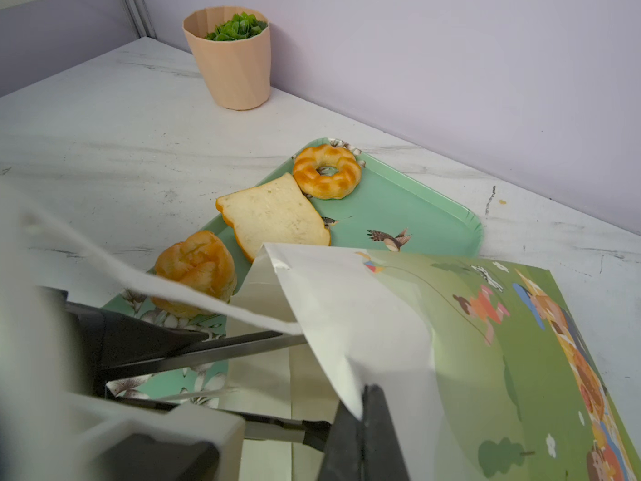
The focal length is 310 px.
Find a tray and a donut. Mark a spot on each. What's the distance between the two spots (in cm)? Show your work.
Tray: pixel (393, 205), depth ~ 46.6 cm
Donut: pixel (335, 186), depth ~ 44.2 cm
Difference across the image ~ 8.9 cm
Depth difference = 46.6 - 44.2 = 2.4 cm
Straight-line distance = sqrt(difference across the image**2 + depth difference**2) = sqrt(8.9**2 + 2.4**2) = 9.2 cm
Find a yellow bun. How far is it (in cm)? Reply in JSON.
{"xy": [196, 262], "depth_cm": 33.2}
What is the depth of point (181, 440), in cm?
8.8
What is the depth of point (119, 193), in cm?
43.4
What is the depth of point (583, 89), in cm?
42.1
